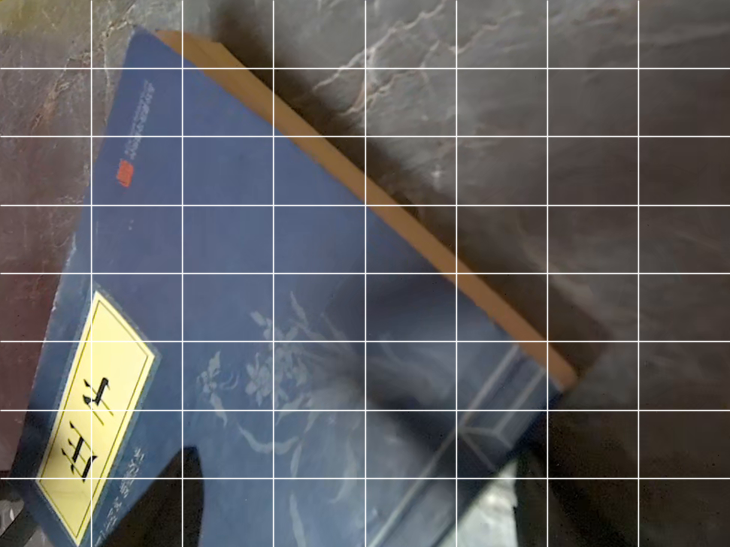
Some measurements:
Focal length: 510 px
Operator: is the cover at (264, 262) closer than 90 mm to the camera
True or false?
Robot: false
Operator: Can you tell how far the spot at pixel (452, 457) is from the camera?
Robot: 103 mm
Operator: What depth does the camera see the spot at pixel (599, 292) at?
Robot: 91 mm
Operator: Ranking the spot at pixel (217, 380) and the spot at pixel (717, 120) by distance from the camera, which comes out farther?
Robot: the spot at pixel (217, 380)
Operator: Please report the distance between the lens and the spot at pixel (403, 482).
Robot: 110 mm
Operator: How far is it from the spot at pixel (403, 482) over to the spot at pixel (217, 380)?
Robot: 55 mm
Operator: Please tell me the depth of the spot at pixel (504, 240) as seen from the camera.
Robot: 100 mm
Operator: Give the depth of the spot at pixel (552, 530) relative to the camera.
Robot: 81 mm
